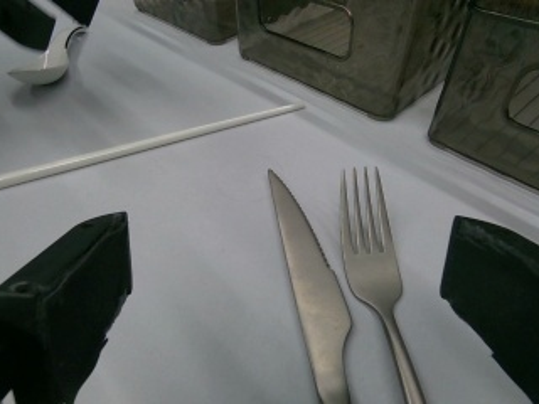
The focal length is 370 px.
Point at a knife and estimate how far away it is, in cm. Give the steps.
Pixel: (324, 315)
Edge pixels: (293, 290), (335, 280)
Size in the image = √((335 - 293)² + (290 - 280)²) = 43 px
Actual size ≈ 1.9 cm
Distance = focal length · actual size / size in the image = 370 · 1.9 / 43 = 16.3 cm
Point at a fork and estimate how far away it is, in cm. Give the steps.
Pixel: (366, 243)
Edge pixels: (355, 292), (401, 283)
Size in the image = √((401 - 355)² + (292 - 283)²) = 47 px
Actual size ≈ 2.1 cm
Distance = focal length · actual size / size in the image = 370 · 2.1 / 47 = 16.5 cm
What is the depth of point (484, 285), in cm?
7.5
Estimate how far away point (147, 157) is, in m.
0.233
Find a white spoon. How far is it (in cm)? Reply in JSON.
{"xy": [48, 69], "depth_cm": 30.2}
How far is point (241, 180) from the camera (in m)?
0.210
